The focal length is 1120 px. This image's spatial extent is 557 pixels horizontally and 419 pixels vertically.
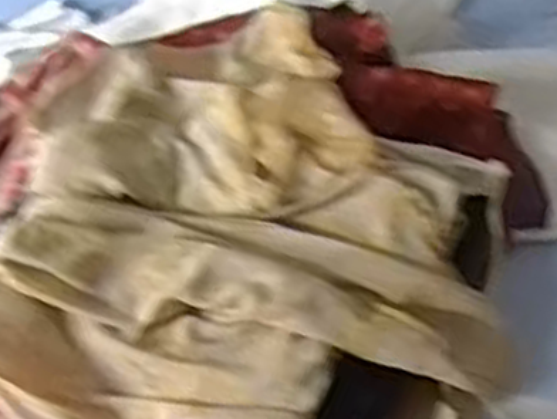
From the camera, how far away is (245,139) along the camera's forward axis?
1069 mm

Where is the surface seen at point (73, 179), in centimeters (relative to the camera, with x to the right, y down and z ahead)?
(-18.8, -2.7, 104.1)

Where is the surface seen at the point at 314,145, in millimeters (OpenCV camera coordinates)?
(34, -60, 1055)

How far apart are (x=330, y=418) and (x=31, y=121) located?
433 millimetres

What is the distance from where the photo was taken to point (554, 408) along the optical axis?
0.98 meters

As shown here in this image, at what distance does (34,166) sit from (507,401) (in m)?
0.49

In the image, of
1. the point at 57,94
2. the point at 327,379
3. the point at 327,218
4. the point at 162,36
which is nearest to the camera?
the point at 327,379

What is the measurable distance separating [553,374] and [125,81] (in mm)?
513

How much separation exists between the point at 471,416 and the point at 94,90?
0.50m

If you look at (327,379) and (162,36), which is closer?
(327,379)

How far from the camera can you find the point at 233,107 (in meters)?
1.09

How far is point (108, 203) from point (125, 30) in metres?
0.35

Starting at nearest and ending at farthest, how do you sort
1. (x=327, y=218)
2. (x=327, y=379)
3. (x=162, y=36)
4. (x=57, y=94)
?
(x=327, y=379) < (x=327, y=218) < (x=57, y=94) < (x=162, y=36)

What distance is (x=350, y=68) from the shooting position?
3.842ft

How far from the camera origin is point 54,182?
1.05 metres

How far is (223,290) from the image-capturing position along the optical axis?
97.1 cm

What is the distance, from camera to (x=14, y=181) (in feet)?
3.54

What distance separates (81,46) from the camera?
118.9 centimetres

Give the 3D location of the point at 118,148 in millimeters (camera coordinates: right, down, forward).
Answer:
(-152, -58, 1080)

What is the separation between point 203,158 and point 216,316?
0.569 feet

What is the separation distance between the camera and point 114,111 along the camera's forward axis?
112.6 centimetres

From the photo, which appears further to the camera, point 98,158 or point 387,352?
point 98,158

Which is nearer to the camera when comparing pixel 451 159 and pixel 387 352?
pixel 387 352
